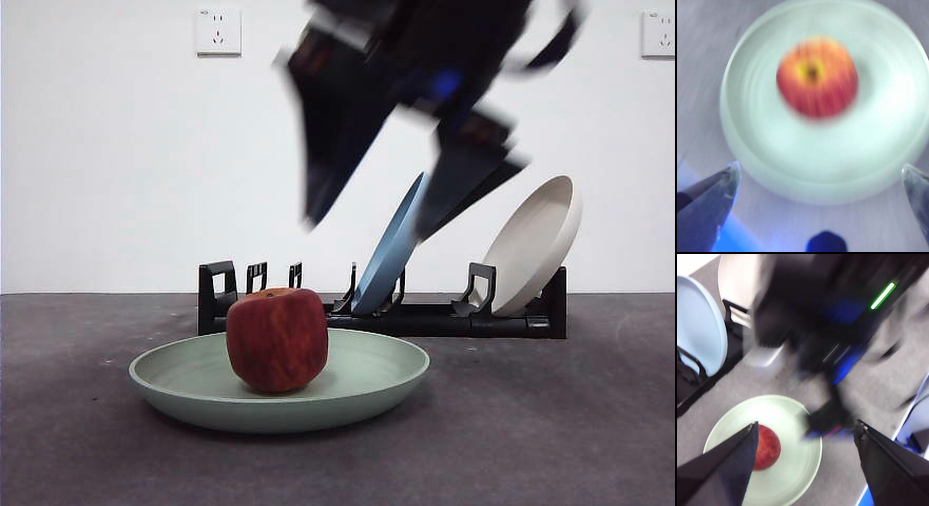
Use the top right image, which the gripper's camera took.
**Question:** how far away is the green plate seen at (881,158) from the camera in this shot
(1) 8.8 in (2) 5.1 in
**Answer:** (1)

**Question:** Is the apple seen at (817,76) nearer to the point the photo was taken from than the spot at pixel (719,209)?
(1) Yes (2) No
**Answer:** (2)

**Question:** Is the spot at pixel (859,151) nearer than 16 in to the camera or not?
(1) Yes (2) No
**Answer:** (1)

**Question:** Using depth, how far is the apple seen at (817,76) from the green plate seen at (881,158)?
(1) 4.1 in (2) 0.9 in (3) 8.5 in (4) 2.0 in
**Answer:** (1)

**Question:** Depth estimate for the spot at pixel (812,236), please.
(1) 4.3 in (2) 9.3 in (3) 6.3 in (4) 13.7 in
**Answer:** (2)

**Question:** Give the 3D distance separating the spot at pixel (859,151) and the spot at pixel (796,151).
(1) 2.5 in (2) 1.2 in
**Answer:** (1)

